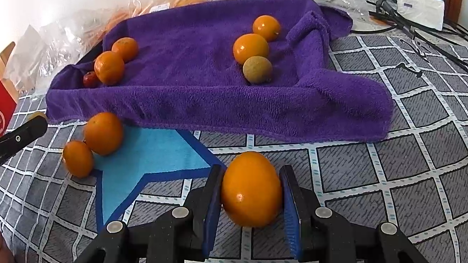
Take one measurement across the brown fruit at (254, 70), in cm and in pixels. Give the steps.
True span ≈ 2.6 cm
Edge pixels: (242, 70), (272, 70)
Span in pixels = 272 − 242 = 30 px
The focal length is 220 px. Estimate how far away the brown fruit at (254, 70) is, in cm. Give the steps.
Distance from the camera = focal length × true span / span in pixels = 220 × 2.6 / 30 = 19.1 cm
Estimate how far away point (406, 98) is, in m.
0.157
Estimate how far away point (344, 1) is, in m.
0.306
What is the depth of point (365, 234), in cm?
6.6
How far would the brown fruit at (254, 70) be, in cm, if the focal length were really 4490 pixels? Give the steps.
Distance from the camera = focal length × true span / span in pixels = 4490 × 2.6 / 30 = 389.1 cm
